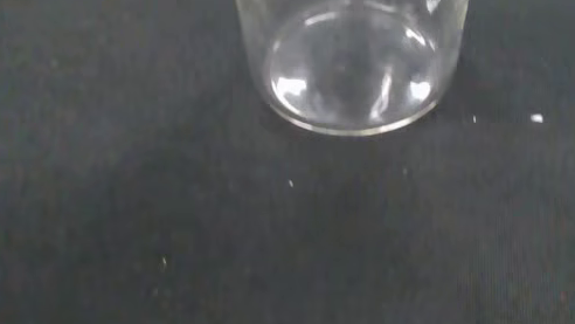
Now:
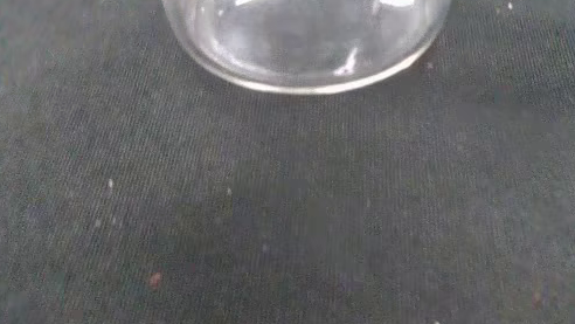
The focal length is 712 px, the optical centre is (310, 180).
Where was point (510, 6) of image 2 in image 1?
[475, 116]
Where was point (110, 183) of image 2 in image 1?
[163, 259]
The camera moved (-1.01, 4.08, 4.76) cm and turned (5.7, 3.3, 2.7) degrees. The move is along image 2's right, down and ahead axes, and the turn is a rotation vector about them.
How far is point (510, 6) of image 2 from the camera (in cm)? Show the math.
Same point in image 1: (475, 116)
Lens distortion: small
Without the rotation = (475, 116) rotated by (-5.7, -3.3, -2.7) degrees = (430, 181)
Disparity in y = 181 - 6 = 175 px
Pixels from centre = 181 - 180 = 1 px
Depth = (focal length * move down - pixels from centre * move ahead) / disparity = (712 * 4.08 - 1 * 4.76) / 175 = (2904.96 - 4.76) / 175 = 2900.2 / 175 = 16.6 cm
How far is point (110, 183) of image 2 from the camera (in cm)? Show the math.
Same point in image 1: (163, 259)
Lens distortion: small
Without the rotation = (163, 259) rotated by (-5.7, -3.3, -2.7) degrees = (123, 341)
Disparity in y = 341 - 183 = 158 px
Pixels from centre = 341 - 180 = 161 px
Depth = (focal length * move down - pixels from centre * move ahead) / disparity = (712 * 4.08 - 161 * 4.76) / 158 = (2904.96 - 766.36) / 158 = 2138.6 / 158 = 13.5 cm
